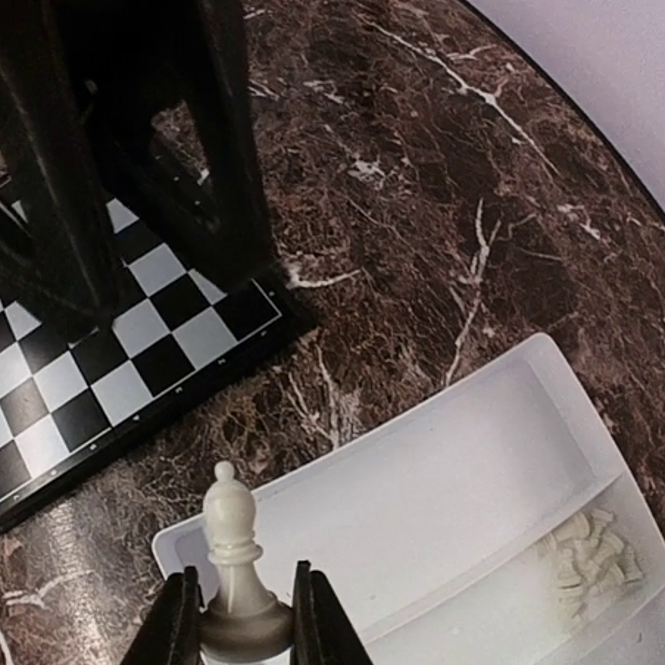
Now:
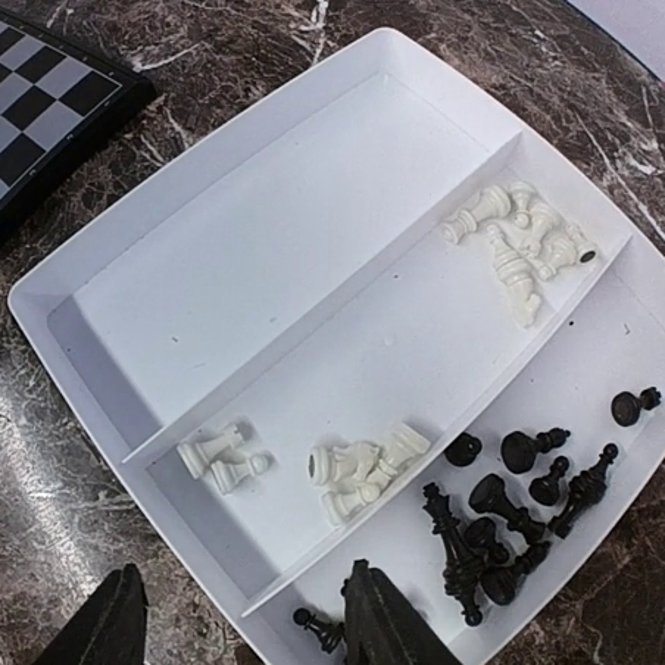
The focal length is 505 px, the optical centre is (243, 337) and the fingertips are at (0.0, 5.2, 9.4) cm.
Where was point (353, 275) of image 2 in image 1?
[452, 580]
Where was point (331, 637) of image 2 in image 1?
out of view
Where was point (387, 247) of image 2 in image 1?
[482, 565]
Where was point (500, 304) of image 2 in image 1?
[550, 612]
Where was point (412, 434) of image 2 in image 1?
out of view
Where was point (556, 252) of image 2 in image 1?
[608, 573]
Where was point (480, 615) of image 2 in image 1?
out of view
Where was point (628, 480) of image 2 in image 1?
out of view
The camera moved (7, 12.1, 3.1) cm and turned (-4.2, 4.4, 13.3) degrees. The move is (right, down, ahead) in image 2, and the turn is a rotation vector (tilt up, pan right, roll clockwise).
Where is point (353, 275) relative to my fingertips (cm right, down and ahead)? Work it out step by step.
In image 1: (452, 580)
Lens distortion: too large to triangulate
Estimated depth ≈ 23.1 cm
Right of the camera = (x - centre x) · depth / focal length = (353 - 243) · 23.1 / 505 = 5.0 cm
Down from the camera = (y - centre y) · depth / focal length = (275 - 337) · 23.1 / 505 = -2.8 cm
Offset = (right, down, depth) - fingertips = (5.0, -2.8, 23.1) - (0.0, 5.2, 9.4) = (5.0, -8.0, 13.7) cm
Between the fingers? no
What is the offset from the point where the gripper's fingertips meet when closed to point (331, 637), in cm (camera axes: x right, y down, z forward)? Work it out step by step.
In image 1: out of view, so can't triangulate
Estimated depth ≈ 19.0 cm
Right of the camera ≈ 3.8 cm
Down from the camera ≈ 13.0 cm
Offset = (right, down, depth) - fingertips = (3.8, 13.0, 19.0) - (0.0, 5.2, 9.4) = (3.8, 7.8, 9.6) cm
Between the fingers? no
